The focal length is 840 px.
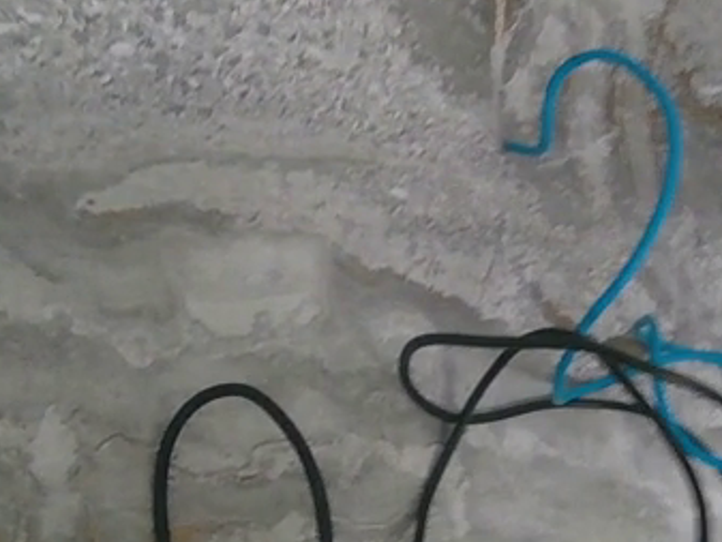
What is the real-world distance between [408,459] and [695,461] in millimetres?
73

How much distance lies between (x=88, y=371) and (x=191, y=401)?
15 millimetres

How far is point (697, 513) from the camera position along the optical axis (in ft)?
0.560

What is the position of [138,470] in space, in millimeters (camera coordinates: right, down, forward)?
(-31, 28, 118)

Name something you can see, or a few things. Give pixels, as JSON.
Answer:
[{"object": "blue cable", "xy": [673, 172]}, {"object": "black cable", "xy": [234, 388]}]

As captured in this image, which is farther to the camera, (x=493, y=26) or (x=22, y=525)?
(x=493, y=26)

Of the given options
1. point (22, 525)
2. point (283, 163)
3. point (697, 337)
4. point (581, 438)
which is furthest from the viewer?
point (697, 337)

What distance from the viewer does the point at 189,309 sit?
125 millimetres

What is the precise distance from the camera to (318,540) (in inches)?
5.07

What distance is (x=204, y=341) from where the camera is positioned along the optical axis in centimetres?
12.6

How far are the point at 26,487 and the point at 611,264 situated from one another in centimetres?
11.4

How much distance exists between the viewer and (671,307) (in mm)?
176

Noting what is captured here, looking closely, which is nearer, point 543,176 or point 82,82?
point 82,82

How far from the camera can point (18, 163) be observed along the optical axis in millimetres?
118

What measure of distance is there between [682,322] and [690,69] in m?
0.060

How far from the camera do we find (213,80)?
133 millimetres

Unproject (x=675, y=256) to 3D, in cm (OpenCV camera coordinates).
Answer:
(6.9, -0.3, 17.9)

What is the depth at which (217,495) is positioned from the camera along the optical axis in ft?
0.403
